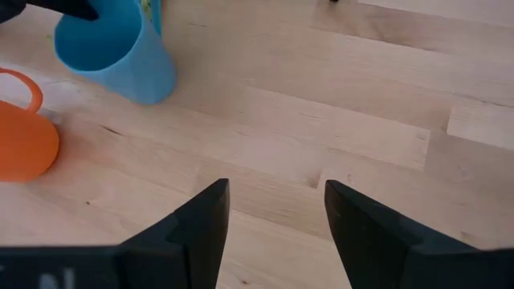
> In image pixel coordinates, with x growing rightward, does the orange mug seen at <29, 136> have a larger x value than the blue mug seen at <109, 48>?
no
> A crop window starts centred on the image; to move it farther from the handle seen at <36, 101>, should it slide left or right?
right
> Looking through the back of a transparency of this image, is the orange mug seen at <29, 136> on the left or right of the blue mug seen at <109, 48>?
right
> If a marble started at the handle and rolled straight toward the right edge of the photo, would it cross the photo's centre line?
yes
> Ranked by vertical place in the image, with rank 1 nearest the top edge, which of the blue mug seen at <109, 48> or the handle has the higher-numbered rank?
the handle
